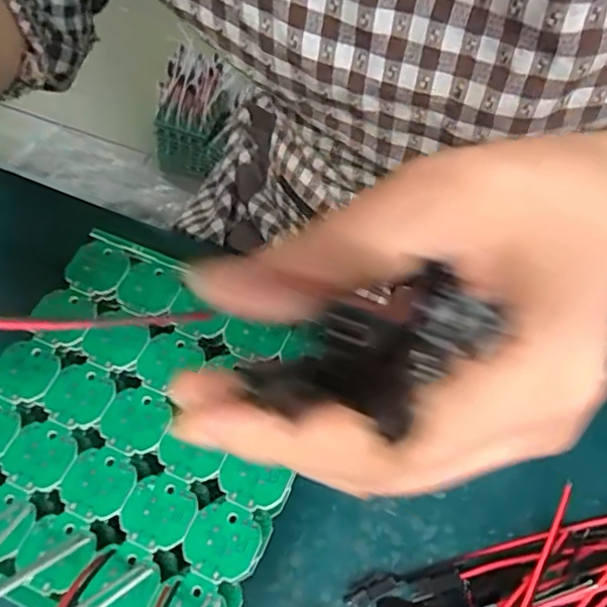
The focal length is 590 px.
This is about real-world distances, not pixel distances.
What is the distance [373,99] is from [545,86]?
68 mm

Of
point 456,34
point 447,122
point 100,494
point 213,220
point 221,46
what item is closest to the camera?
point 100,494

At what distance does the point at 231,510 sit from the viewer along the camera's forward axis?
0.18m

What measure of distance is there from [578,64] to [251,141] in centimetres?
26.8

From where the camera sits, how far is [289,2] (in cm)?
23.5

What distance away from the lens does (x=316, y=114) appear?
28.0 cm

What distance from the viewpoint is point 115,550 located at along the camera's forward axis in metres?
0.17

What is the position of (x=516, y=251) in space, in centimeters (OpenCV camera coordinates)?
(4.9, -1.2, 13.5)

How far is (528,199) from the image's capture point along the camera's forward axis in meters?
0.14

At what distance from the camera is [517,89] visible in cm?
21.8

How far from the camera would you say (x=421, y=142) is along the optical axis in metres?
0.26

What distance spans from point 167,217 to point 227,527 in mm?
1024

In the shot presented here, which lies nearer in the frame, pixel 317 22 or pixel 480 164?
pixel 480 164

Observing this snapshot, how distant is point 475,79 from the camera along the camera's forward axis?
226 mm

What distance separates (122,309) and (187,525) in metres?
0.08

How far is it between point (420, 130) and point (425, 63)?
3.1 cm

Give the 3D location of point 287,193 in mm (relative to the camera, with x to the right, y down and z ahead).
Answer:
(-10, -73, 401)

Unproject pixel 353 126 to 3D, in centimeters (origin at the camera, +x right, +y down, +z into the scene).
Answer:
(2.3, -7.9, 27.2)

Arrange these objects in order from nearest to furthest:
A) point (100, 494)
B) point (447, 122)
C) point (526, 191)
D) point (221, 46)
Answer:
point (526, 191) < point (100, 494) < point (447, 122) < point (221, 46)

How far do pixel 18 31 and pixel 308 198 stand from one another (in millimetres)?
181

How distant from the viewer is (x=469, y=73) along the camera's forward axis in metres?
0.23

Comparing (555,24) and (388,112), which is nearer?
(555,24)

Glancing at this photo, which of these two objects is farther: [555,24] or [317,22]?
[317,22]
